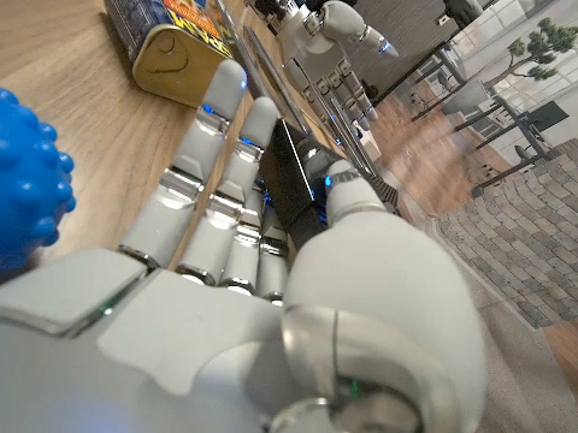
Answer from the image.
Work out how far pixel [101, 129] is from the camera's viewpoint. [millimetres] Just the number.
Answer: 173
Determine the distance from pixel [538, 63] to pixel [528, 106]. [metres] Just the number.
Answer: 0.131
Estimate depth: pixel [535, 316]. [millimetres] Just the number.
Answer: 440
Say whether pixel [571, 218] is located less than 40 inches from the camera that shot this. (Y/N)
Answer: Y
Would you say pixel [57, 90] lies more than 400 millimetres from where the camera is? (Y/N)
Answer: N
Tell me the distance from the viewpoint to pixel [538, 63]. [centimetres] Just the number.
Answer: 68.2
